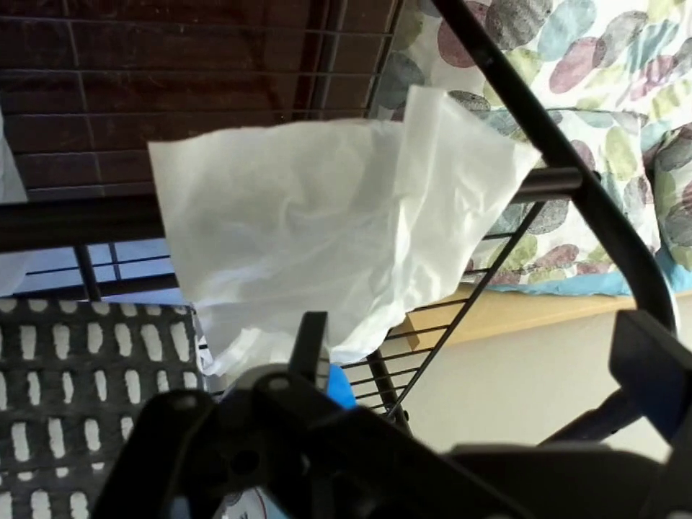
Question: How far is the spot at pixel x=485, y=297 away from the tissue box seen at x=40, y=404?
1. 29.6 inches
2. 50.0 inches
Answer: 2

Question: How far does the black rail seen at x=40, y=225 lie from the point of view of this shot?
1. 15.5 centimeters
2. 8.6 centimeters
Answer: 1

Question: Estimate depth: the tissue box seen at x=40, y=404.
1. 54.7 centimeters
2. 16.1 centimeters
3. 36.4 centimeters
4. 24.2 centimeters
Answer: 2

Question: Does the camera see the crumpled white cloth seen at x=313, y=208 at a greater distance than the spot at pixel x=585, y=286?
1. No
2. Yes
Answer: 1

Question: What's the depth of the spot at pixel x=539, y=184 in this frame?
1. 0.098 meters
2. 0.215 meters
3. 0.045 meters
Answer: 2

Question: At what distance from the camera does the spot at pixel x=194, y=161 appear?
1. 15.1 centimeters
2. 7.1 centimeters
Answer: 1

